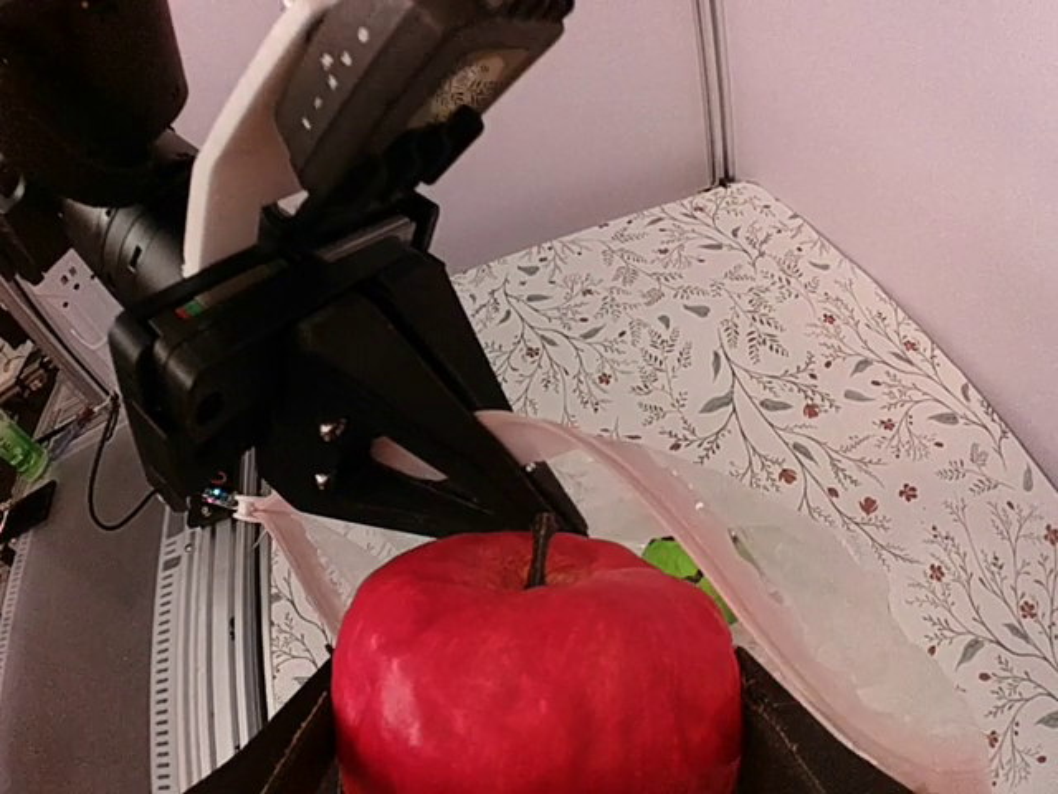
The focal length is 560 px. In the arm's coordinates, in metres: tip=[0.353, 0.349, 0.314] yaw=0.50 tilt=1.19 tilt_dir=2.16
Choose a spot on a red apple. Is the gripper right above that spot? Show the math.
Red apple: pixel (592, 679)
Spot straight below the gripper: (538, 681)
Gap right in the picture ≈ 0.013 m
Gap up in the picture ≈ -0.007 m
Picture right, in the arm's axes = (cos(yaw), sin(yaw)) = (cos(0.50), sin(0.50)) = (0.878, 0.479)
Picture up, in the arm's axes = (-sin(yaw), cos(yaw)) = (-0.479, 0.878)
Move = gap right * picture right + gap up * picture up = 0.013 * (0.878, 0.479) + (-0.007) * (-0.479, 0.878) = (0.015, 0.000) m
Target = tip + move = (0.353, 0.349) + (0.015, 0.000) = (0.368, 0.349) m
Length of the move = sqrt(0.015^2 + 0.000^2) = 0.015 m
Lined up (within 0.02 m)? 0.015 < 0.02, so yes
